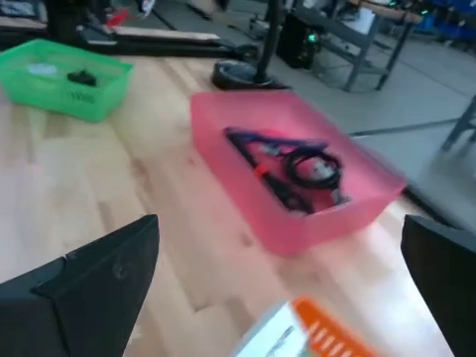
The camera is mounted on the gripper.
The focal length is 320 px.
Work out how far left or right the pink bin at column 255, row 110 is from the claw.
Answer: 15mm to the left
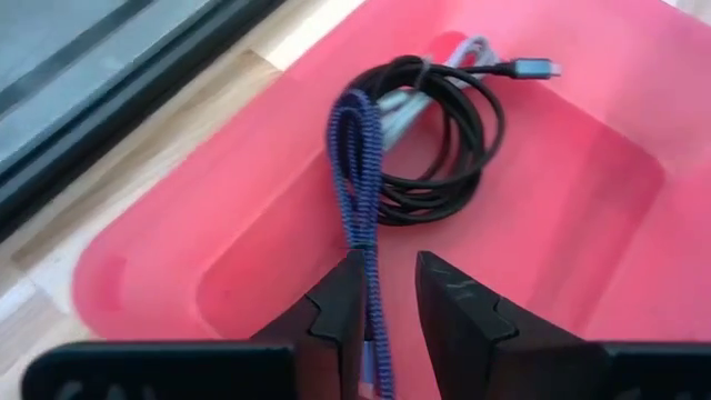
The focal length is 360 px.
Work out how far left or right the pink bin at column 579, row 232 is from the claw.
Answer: 118mm to the right
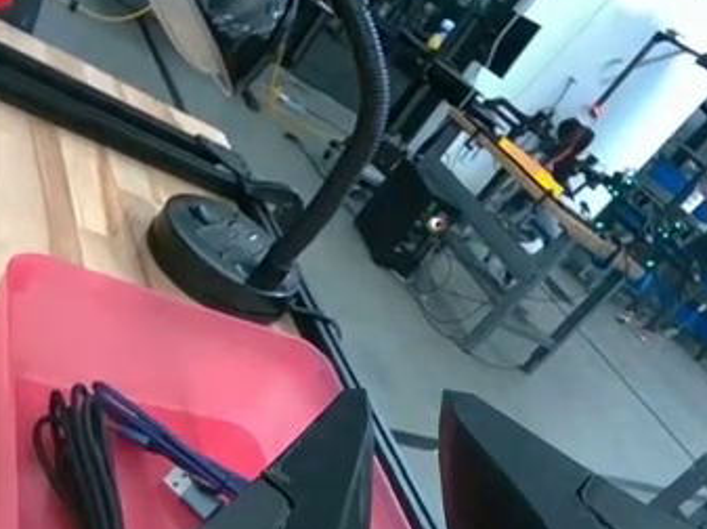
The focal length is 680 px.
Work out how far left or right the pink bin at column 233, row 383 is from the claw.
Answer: 82mm to the left
